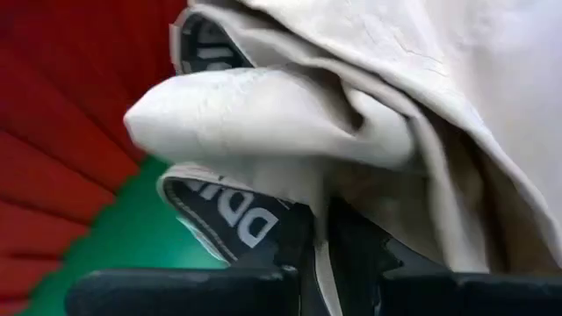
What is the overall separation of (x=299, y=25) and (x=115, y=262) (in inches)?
9.77

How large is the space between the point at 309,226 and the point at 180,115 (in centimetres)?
4.8

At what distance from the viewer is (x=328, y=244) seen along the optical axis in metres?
0.094

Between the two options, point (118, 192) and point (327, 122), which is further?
point (118, 192)

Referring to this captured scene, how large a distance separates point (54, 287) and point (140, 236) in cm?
7.3

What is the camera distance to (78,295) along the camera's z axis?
0.121 feet

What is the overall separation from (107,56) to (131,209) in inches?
5.51

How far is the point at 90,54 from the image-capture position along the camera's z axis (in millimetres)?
162

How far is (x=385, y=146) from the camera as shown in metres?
0.075

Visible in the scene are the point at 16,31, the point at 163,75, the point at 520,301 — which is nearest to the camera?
the point at 520,301

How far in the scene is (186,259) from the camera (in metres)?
0.240

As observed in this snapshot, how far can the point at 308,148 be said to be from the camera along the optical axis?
3.02 inches

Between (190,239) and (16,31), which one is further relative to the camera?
(190,239)

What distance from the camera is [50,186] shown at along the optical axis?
0.608 ft

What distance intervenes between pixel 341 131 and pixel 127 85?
185 millimetres

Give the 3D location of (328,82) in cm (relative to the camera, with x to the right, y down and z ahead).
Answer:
(1.3, -2.3, 8.4)

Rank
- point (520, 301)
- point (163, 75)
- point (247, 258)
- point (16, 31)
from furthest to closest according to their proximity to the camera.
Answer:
point (163, 75), point (16, 31), point (247, 258), point (520, 301)

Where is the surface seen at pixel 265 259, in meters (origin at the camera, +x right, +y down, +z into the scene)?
(-0.004, 0.021, 0.061)

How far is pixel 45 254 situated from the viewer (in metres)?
0.218

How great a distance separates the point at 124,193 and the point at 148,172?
0.093ft

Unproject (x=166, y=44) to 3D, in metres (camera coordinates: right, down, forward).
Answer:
(-0.089, -0.088, 0.214)

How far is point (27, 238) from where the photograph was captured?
192mm

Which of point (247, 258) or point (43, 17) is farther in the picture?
point (43, 17)
